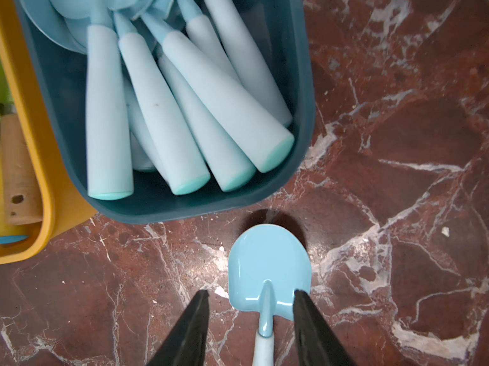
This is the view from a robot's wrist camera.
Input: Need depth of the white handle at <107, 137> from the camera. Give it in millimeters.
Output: 135 millimeters
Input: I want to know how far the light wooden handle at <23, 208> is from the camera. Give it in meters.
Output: 0.16 meters
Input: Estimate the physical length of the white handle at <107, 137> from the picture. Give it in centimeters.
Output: 10 centimeters
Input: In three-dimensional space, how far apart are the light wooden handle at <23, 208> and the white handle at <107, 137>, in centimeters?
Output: 9 centimeters
